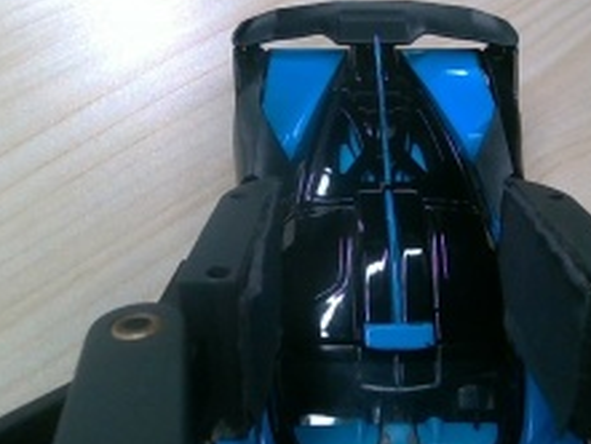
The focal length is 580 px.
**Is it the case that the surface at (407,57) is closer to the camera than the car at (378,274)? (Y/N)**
N.

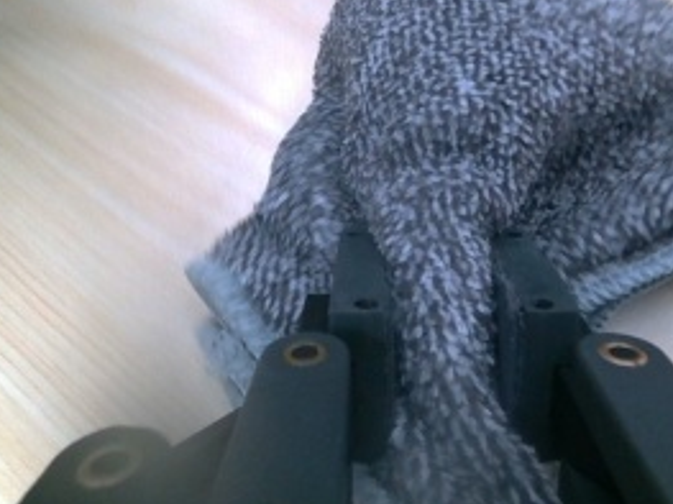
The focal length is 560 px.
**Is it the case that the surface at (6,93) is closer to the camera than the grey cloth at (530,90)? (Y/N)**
N.

